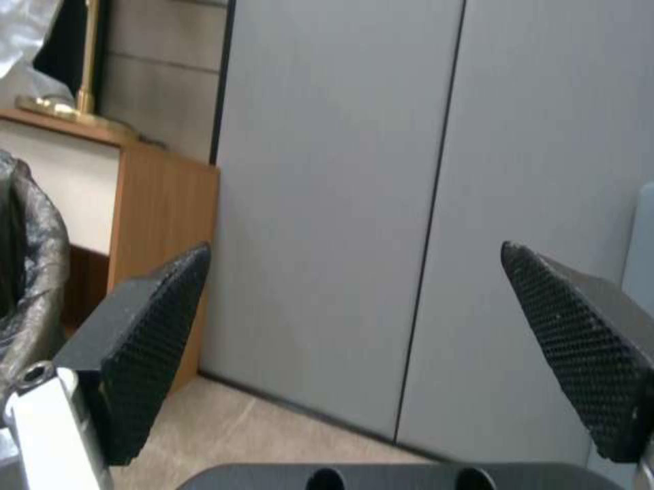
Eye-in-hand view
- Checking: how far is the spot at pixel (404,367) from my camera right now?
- approximately 0.834 meters
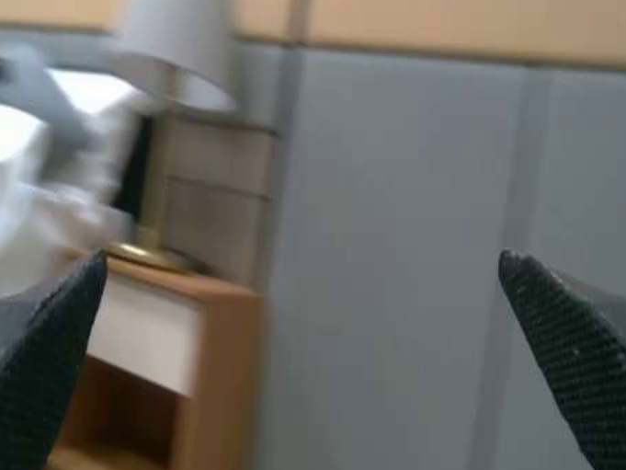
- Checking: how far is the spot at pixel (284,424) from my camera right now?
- approximately 1.181 meters
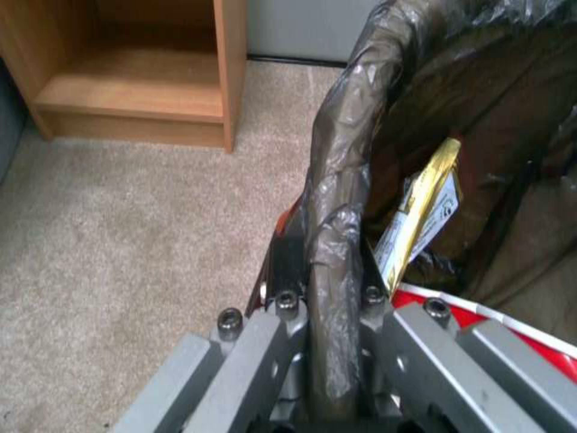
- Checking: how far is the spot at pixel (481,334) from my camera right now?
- approximately 0.084 meters
